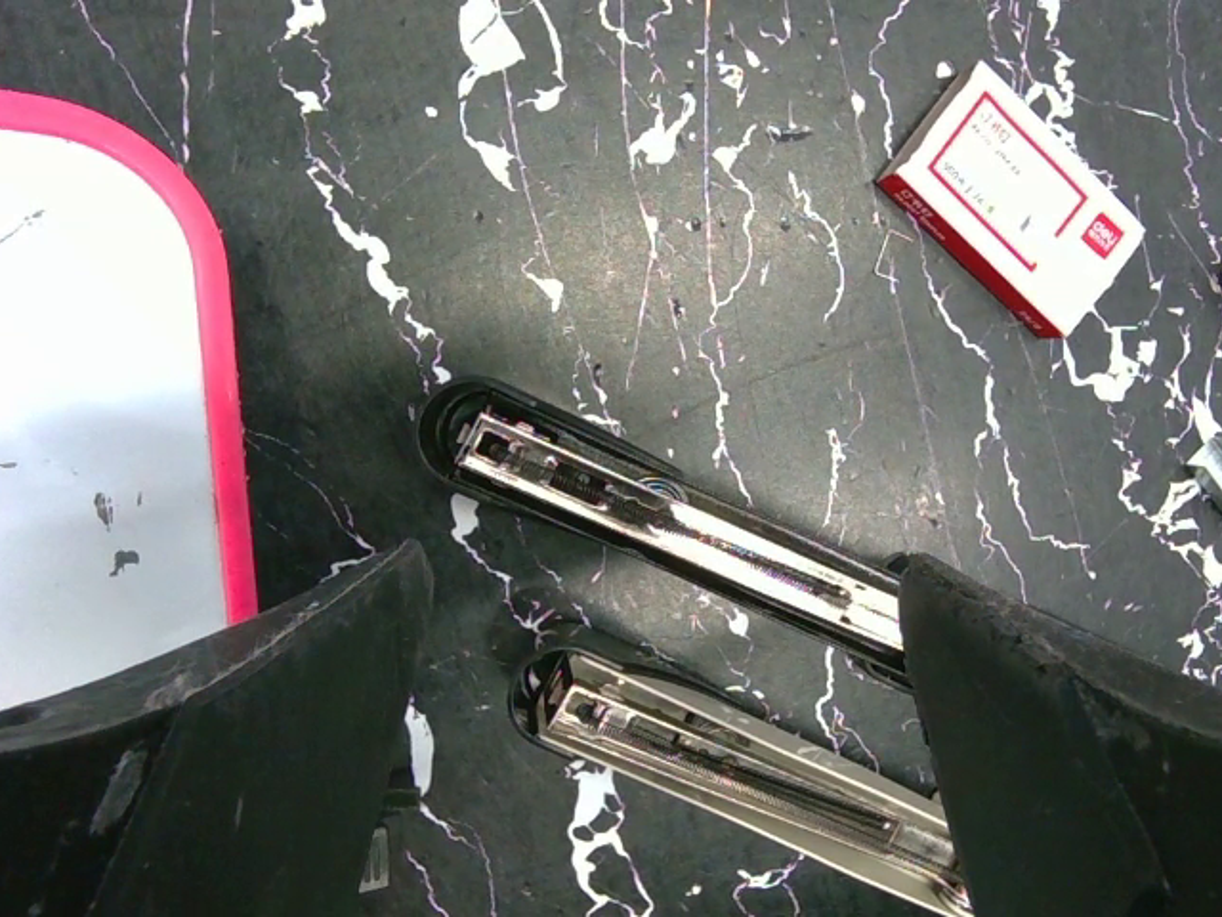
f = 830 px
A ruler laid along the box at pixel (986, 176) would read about 7.0 cm.
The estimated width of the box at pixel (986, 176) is 4.2 cm.
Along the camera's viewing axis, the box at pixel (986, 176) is 21.9 cm out.
